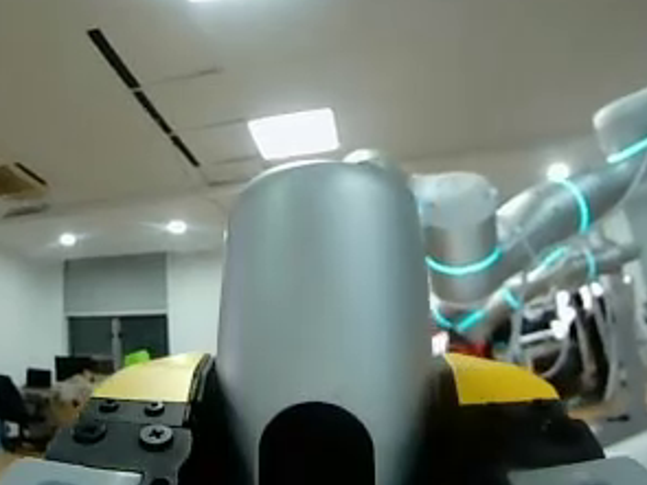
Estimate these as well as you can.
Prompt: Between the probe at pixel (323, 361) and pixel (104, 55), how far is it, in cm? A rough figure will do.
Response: around 268 centimetres

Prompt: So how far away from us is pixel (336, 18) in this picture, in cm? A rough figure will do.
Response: around 226 centimetres

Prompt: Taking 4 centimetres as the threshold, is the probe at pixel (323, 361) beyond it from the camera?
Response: yes

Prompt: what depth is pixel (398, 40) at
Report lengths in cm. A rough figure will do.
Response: around 249 centimetres

